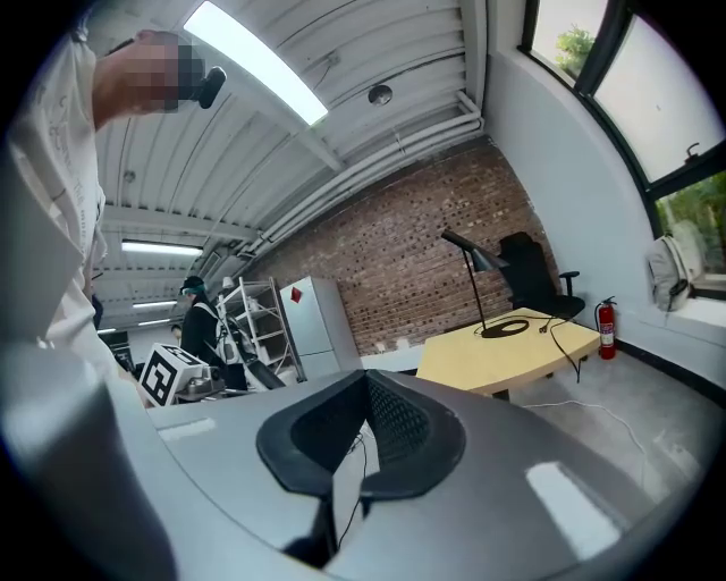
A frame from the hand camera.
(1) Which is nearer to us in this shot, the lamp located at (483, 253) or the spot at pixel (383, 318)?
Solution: the lamp located at (483, 253)
